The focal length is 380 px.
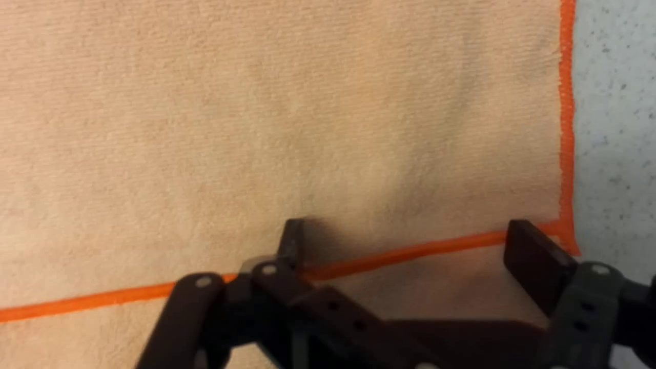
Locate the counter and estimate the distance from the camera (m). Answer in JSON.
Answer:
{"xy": [615, 143], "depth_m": 0.166}

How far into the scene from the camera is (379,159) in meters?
0.163

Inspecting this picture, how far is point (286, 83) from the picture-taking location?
15.6 cm

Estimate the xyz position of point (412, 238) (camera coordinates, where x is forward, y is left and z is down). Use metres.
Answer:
(0.171, -0.038, 0.024)

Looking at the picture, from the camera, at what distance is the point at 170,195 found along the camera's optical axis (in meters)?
0.165

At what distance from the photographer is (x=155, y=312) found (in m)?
0.177

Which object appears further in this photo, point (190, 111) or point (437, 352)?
point (190, 111)

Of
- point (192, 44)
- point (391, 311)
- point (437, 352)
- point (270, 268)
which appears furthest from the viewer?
point (391, 311)

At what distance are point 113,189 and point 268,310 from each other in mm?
98

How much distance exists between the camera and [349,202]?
16.7 cm

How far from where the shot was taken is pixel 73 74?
0.500 feet

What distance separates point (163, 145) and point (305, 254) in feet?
0.256

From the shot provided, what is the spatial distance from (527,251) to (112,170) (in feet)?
0.564

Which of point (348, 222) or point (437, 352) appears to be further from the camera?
point (348, 222)

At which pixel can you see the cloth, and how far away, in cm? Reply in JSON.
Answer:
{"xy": [307, 123], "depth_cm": 15.9}

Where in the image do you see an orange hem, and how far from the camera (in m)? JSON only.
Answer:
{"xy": [400, 254], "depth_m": 0.173}

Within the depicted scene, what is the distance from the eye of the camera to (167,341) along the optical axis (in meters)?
0.086

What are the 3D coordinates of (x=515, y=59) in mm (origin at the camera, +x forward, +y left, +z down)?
(157, -78, -53)

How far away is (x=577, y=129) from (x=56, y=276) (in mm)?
242

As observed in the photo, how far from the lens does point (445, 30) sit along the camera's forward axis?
15.3 cm
